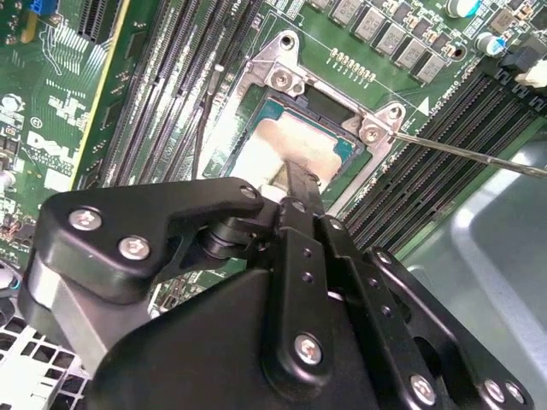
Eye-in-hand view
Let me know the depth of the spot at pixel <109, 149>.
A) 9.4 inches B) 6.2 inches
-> B) 6.2 inches
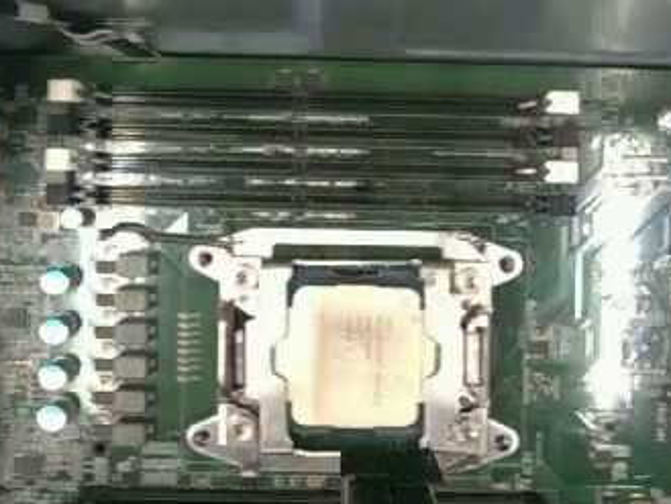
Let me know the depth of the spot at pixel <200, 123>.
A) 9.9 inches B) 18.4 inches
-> A) 9.9 inches
